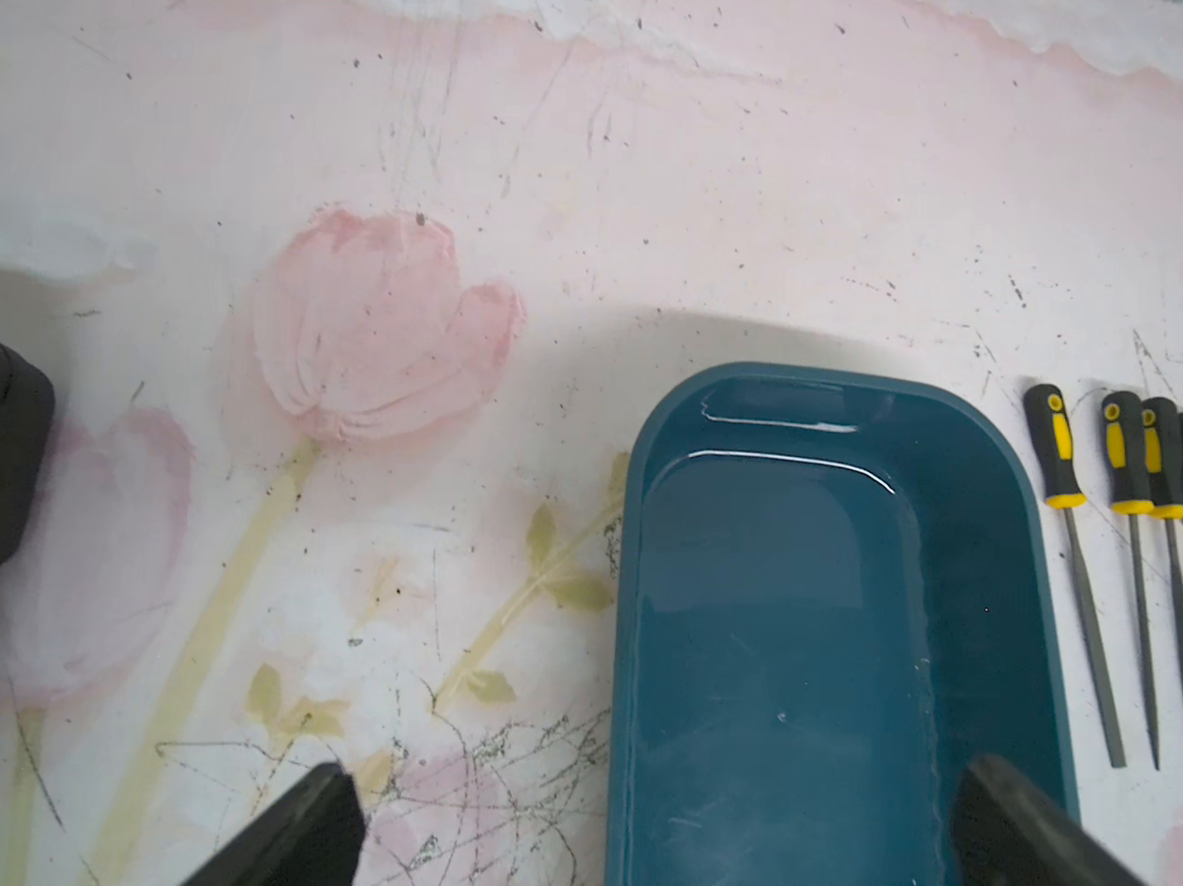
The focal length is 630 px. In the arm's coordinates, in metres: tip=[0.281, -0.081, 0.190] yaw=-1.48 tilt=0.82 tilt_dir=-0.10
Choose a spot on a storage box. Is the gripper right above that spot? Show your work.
Storage box: at (830, 672)
Going straight down, the gripper lands at: (573, 722)
Offset right in the picture ≈ 0.113 m
Offset up in the picture ≈ 0.018 m
Picture right, in the arm's axes = (cos(yaw), sin(yaw)) = (cos(-1.48), sin(-1.48)) = (0.091, -0.996)
Picture up, in the arm's axes = (-sin(yaw), cos(yaw)) = (0.996, 0.091)
Move = offset right * picture right + offset up * picture up = 0.113 * (0.091, -0.996) + 0.018 * (0.996, 0.091) = (0.028, -0.111) m
Goal = tip + move = (0.281, -0.081) + (0.028, -0.111) = (0.309, -0.192) m
Distance to move = sqrt(0.028^2 + (-0.111)^2) = 0.114 m
Lined up (within 0.02 m)? 0.114 >= 0.02, so no
